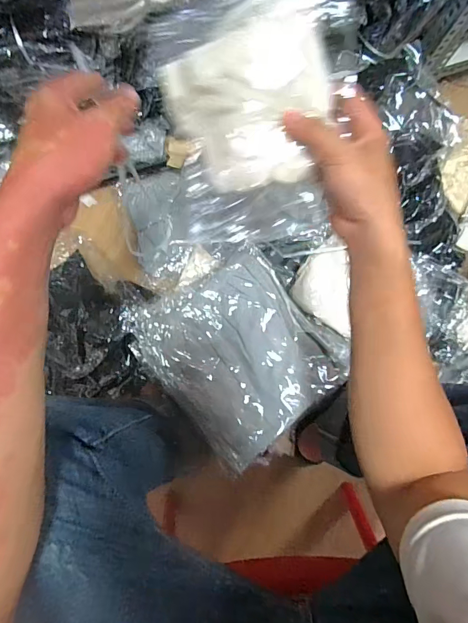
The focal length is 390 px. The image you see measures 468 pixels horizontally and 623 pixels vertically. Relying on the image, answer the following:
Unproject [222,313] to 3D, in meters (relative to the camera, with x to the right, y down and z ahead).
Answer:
(-0.018, 0.003, 0.596)

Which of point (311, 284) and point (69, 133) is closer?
point (69, 133)

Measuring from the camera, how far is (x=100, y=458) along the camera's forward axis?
366 mm

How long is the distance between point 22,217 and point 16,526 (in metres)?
0.194

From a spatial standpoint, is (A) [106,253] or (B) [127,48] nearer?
(B) [127,48]

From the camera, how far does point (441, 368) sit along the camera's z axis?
0.755 m

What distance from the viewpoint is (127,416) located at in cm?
50.5

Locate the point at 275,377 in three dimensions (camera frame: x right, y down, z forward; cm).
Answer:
(5.9, 9.5, 57.4)

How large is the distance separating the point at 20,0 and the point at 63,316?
17.84 inches

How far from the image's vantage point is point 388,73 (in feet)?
2.141

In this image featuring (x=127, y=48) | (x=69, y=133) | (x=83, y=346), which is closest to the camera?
(x=69, y=133)

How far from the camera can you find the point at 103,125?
0.866 ft

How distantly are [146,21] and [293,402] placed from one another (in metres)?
0.567

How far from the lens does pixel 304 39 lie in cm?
31.3

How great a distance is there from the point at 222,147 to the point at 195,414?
38.1cm

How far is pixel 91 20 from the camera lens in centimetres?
51.2

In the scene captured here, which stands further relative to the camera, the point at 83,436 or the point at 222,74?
the point at 83,436

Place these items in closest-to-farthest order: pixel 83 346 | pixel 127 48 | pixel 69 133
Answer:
pixel 69 133 < pixel 127 48 < pixel 83 346

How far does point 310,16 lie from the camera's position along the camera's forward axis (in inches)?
12.11

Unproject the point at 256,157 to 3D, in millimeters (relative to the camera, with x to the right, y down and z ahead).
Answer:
(20, -141, 354)

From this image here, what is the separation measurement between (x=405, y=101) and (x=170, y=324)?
1.748 feet

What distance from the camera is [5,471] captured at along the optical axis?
24.5 cm

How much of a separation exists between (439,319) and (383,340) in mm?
460
